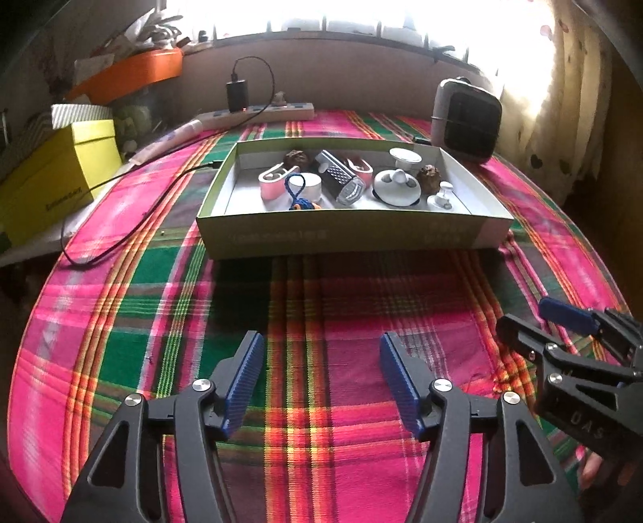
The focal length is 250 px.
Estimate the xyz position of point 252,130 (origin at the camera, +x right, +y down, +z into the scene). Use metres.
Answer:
(-0.120, -0.247, 0.367)

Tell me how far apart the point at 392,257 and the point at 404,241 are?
0.014 m

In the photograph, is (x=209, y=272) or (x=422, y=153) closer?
(x=209, y=272)

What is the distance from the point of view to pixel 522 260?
180 millimetres

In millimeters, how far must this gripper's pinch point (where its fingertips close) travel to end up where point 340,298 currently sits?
29

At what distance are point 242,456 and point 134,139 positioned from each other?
0.595m

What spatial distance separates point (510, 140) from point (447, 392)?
0.882m

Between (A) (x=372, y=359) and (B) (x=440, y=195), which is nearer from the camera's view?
(A) (x=372, y=359)

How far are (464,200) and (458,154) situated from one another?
0.160 m

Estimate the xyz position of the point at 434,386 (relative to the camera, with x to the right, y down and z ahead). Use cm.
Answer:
(3.8, 3.9, 7.2)

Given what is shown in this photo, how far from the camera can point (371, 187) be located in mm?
234

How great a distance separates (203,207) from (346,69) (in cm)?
58.5

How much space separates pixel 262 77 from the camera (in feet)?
1.511

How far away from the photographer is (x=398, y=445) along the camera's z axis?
0.300ft

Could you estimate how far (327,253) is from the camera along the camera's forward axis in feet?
0.558

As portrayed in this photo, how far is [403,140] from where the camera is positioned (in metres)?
0.364

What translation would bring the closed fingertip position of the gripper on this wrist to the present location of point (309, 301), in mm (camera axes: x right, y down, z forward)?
(-7, -19, 15)

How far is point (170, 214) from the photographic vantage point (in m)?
0.202

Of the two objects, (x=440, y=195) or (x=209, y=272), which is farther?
(x=440, y=195)

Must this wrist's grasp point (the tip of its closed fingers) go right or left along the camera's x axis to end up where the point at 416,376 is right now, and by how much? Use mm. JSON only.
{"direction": "right", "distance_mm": 35}

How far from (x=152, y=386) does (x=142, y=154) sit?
15.01 inches

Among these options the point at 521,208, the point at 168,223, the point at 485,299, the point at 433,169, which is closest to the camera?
the point at 485,299

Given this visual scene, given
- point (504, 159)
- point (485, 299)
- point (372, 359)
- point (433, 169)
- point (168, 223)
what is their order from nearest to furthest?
point (372, 359)
point (485, 299)
point (168, 223)
point (433, 169)
point (504, 159)

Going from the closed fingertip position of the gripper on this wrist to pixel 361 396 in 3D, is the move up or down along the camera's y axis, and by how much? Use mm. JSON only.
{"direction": "down", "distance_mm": 25}

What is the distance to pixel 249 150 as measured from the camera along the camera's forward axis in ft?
0.776

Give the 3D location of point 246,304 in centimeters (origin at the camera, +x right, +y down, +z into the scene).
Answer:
(-4.5, 1.9, 14.2)

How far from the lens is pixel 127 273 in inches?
6.01
